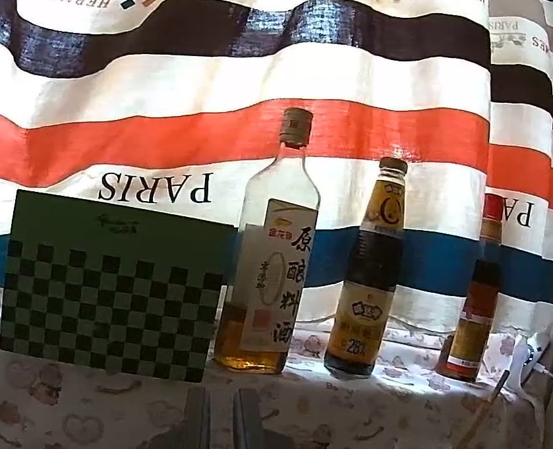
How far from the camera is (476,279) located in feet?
1.63

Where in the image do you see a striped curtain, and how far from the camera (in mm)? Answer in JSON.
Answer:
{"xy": [87, 51], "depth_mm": 378}

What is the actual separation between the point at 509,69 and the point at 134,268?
1.883ft

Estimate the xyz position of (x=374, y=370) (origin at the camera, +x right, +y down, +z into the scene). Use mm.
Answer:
(120, 168, 451)

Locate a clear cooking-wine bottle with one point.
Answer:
(271, 263)

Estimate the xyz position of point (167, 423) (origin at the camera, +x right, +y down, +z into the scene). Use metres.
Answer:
(-0.092, 0.171, 0.310)

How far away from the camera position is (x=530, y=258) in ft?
1.57

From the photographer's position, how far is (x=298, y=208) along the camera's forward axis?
0.37 m

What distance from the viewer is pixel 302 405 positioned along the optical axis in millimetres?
357

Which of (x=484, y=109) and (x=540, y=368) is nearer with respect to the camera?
(x=484, y=109)

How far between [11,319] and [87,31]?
32.1cm

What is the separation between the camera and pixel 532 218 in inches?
18.81

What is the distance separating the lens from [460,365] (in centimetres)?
47.5

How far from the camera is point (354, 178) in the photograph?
1.454 ft

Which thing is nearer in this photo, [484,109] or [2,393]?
[2,393]

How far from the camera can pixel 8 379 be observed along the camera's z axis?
0.27 m

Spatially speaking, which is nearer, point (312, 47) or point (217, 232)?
point (217, 232)

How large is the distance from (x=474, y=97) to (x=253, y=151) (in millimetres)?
264

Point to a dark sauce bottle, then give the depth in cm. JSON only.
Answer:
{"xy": [370, 276], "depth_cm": 42.4}

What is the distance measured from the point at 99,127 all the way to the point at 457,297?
0.41 meters

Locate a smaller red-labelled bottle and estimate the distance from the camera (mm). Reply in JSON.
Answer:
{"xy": [472, 309], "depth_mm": 484}

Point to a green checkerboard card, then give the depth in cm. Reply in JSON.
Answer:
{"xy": [111, 296], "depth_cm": 28.5}
